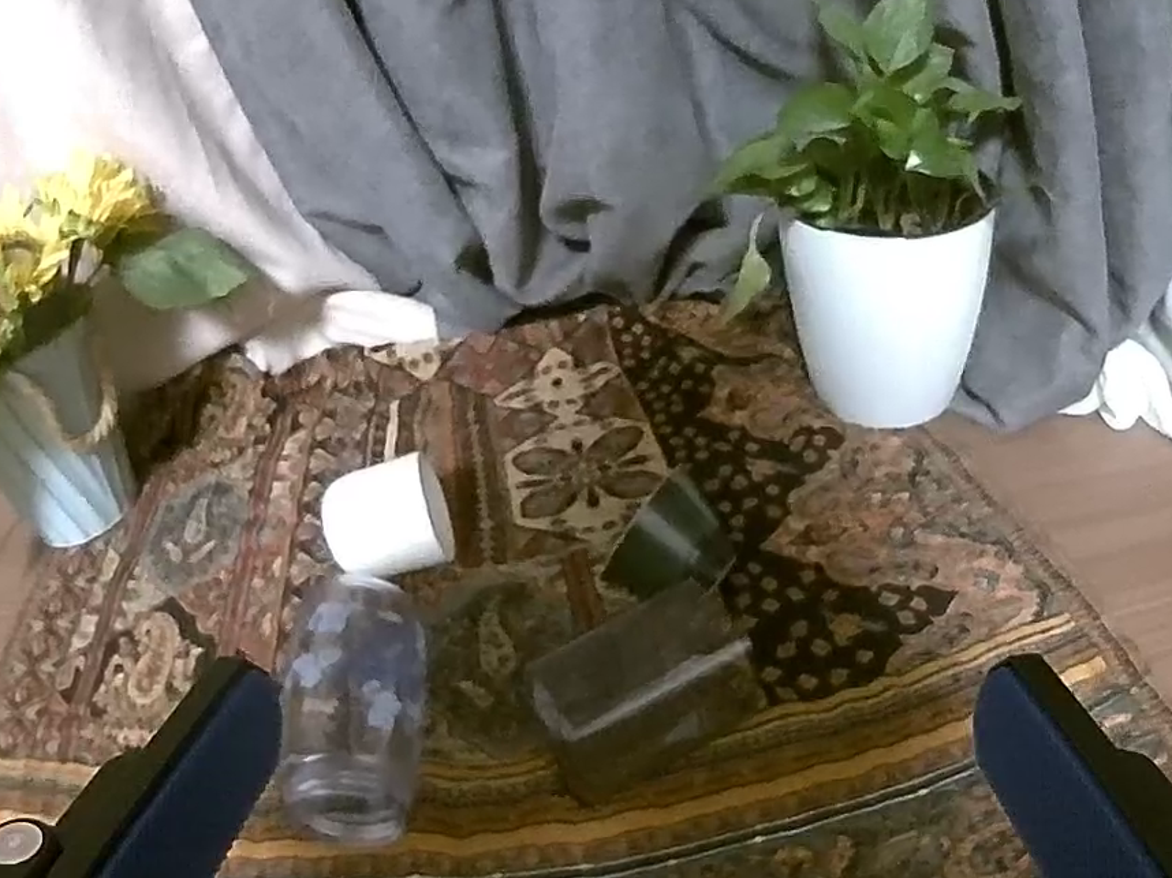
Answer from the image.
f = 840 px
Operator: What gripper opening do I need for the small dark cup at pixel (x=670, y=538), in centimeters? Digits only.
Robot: 6
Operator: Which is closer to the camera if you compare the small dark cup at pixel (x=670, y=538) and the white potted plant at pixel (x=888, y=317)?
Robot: small dark cup
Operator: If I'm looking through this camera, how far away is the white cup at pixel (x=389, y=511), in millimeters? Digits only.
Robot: 459
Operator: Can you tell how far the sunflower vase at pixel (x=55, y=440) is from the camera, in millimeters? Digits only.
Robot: 495
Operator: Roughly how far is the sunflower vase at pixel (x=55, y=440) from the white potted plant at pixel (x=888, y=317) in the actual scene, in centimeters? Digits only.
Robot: 57
